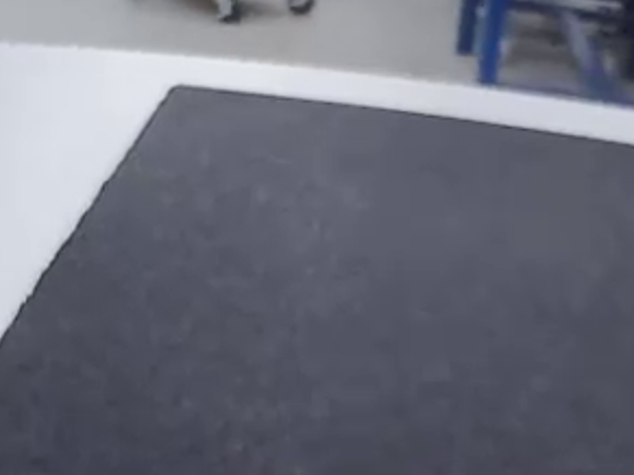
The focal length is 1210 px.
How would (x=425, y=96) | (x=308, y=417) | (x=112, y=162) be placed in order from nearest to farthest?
(x=308, y=417)
(x=112, y=162)
(x=425, y=96)

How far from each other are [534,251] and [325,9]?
152.57 inches

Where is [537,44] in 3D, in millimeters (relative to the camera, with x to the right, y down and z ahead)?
(782, -698, 4196)

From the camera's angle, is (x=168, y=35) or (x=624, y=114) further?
(x=168, y=35)

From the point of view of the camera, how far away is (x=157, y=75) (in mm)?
1031

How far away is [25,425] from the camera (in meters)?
0.50

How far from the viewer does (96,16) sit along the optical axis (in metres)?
4.16

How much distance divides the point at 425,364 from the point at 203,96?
0.46m

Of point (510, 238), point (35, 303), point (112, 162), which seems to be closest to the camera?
point (35, 303)

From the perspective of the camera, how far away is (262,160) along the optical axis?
84.7cm

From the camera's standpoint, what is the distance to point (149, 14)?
4.24 m

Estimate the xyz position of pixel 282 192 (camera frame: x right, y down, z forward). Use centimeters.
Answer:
(-2.3, -2.9, 79.0)

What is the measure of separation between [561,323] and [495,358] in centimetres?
6.3

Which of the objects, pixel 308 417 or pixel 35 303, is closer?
pixel 308 417

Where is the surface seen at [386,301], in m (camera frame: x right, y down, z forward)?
(0.038, 0.035, 0.650)

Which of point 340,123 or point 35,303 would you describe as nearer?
point 35,303

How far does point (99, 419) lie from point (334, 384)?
0.11 meters

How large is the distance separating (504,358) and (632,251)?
19.7 cm

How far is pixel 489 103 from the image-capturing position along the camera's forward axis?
3.423 ft

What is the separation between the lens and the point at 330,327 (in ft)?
2.02

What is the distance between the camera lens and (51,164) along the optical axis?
0.81m

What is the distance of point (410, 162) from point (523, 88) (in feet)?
9.30

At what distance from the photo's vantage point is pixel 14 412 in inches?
20.07
